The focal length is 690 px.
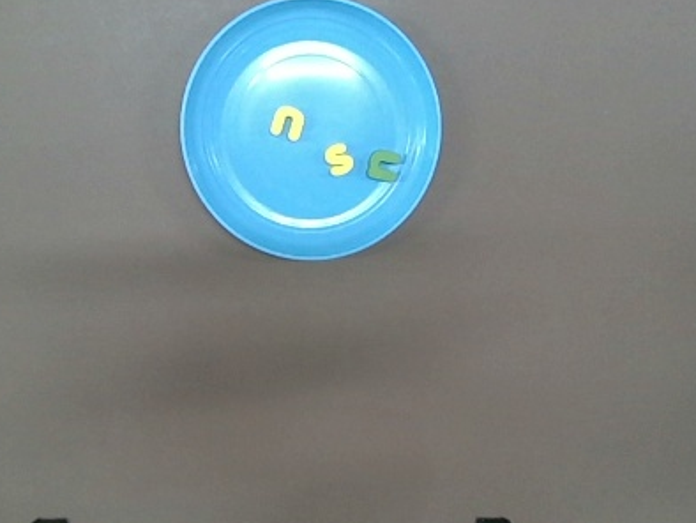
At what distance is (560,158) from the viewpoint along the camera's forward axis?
1.891 feet

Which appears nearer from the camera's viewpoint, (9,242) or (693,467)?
(9,242)

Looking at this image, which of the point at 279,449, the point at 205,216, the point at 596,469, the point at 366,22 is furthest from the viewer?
the point at 596,469

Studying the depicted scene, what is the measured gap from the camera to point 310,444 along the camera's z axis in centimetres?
60.4

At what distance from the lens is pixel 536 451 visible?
0.637 meters

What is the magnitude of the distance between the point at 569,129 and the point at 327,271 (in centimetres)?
23.0

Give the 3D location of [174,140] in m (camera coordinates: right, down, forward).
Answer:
(-0.136, -0.094, 0.529)

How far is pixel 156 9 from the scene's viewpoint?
506 millimetres

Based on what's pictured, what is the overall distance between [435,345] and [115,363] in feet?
0.895

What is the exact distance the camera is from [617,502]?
66.3 centimetres

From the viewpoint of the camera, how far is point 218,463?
1.957 feet

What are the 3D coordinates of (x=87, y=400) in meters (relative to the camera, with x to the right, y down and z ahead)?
(-0.221, 0.117, 0.567)

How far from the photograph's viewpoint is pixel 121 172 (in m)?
0.529

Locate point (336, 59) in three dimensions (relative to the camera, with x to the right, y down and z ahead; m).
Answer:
(-0.009, -0.155, 0.528)

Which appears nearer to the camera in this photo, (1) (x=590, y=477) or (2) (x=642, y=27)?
(2) (x=642, y=27)

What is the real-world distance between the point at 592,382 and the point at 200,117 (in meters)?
0.415

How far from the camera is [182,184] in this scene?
0.538 metres

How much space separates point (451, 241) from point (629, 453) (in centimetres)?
27.7

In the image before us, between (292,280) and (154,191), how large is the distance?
132 millimetres

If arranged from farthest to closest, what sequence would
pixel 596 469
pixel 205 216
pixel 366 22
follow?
pixel 596 469 → pixel 205 216 → pixel 366 22

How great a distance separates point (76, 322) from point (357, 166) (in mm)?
262

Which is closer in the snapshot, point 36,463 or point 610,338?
point 36,463

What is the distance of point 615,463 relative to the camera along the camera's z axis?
2.140ft
